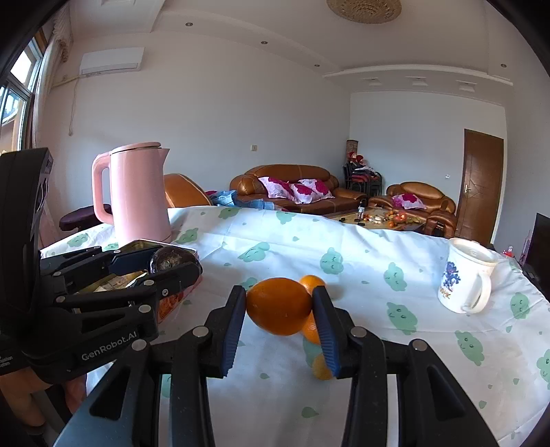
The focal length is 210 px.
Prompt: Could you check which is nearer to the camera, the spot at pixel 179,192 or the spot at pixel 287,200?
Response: the spot at pixel 179,192

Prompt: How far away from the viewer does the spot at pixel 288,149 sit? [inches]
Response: 128.5 inches

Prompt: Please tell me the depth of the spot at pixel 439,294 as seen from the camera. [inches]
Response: 10.3 inches

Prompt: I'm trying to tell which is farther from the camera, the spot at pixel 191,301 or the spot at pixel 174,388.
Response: the spot at pixel 191,301

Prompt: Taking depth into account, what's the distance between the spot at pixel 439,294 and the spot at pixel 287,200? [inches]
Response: 87.3 inches

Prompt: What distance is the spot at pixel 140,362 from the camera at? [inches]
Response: 2.1 inches

